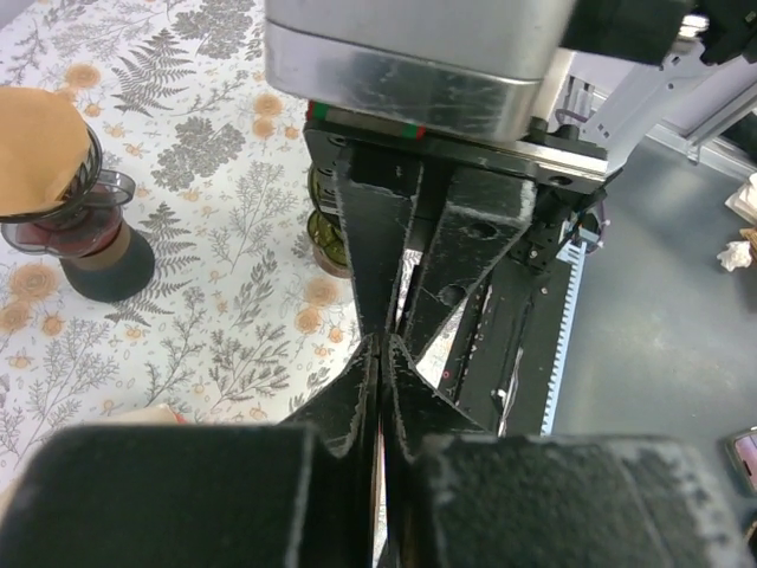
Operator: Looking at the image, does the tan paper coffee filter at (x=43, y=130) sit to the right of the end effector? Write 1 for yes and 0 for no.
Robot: 0
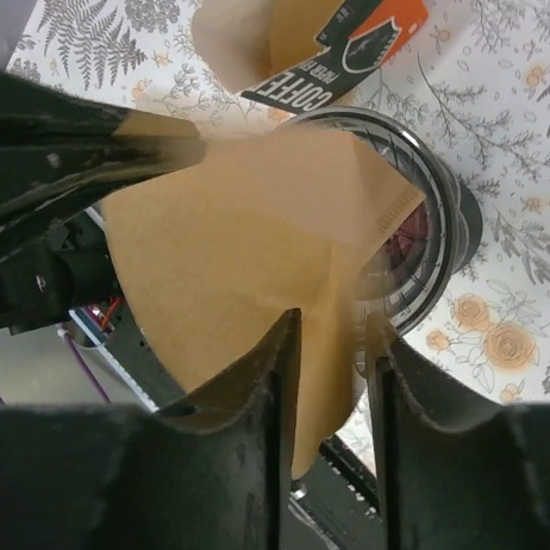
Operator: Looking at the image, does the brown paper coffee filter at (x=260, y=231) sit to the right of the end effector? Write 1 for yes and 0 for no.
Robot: 0
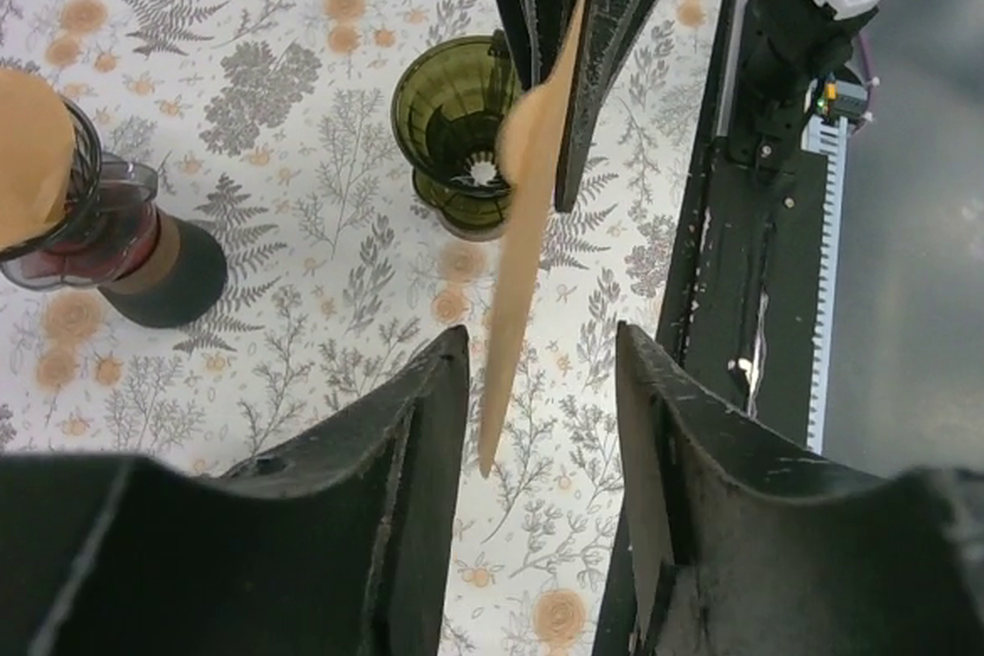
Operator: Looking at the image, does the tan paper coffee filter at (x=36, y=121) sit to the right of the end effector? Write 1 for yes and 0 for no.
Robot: 0
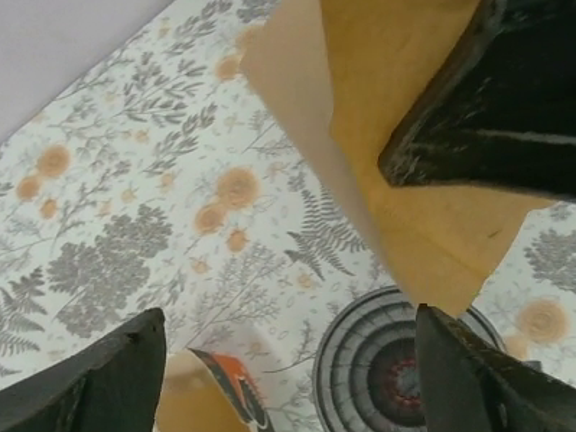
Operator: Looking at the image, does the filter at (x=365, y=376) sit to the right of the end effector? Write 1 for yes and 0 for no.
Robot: 1
